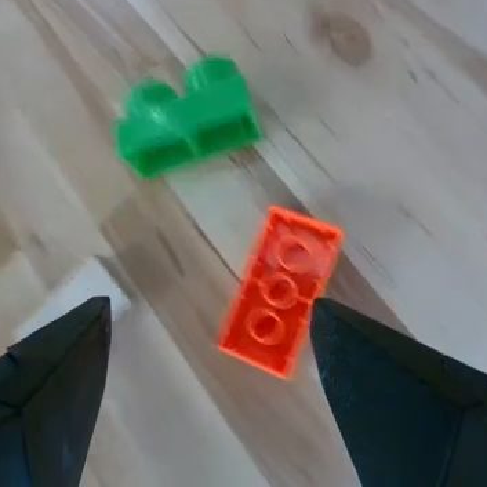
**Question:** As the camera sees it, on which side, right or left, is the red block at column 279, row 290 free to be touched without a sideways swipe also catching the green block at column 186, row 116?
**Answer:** right

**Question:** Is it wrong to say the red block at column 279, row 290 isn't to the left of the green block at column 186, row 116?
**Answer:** no

